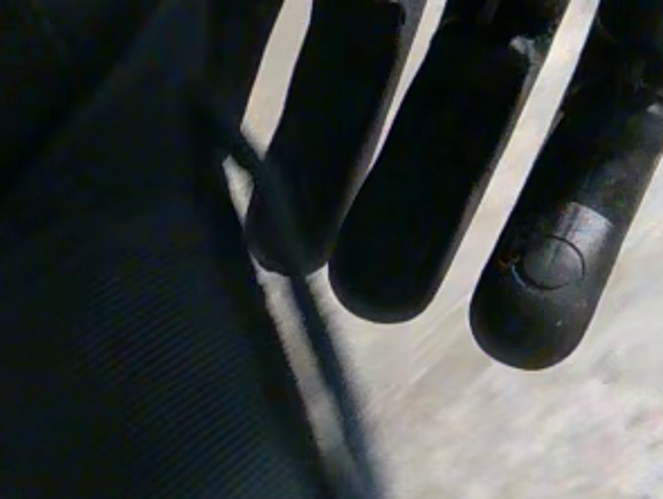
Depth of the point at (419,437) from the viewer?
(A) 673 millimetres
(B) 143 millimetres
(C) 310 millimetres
A
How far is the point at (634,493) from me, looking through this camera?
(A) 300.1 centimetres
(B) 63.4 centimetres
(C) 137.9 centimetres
B
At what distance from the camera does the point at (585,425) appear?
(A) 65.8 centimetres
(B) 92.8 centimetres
A
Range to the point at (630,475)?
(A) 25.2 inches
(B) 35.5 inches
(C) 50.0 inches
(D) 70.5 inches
A
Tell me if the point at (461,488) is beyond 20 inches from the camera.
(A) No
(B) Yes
B
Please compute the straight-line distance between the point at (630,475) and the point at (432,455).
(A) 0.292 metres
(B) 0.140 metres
B
